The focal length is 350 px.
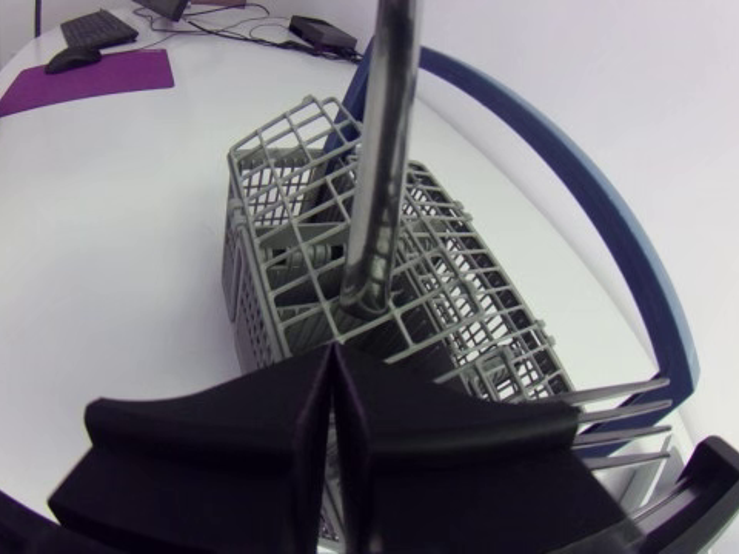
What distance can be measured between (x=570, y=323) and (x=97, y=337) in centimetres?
51.5

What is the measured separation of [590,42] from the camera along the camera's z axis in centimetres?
41.4

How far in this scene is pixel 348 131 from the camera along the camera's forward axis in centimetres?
20.1

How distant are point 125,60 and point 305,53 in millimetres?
458

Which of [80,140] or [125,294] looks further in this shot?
[80,140]

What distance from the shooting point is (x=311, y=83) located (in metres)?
0.61

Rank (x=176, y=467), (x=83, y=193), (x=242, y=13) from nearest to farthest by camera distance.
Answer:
(x=176, y=467) < (x=83, y=193) < (x=242, y=13)

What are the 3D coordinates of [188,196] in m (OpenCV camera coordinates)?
(-0.182, -0.081, 0.314)

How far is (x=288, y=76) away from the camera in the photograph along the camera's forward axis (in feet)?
2.00

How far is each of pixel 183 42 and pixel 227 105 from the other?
39.4cm

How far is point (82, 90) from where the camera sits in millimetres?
366

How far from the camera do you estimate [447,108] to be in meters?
0.72

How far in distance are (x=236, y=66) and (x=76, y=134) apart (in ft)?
1.22

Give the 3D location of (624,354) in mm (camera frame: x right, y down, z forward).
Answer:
(394, 123, 425)

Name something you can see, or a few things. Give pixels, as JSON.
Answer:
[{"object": "shiny handle", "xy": [382, 154]}]

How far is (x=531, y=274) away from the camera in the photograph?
44.7 centimetres

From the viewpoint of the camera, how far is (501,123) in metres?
0.63
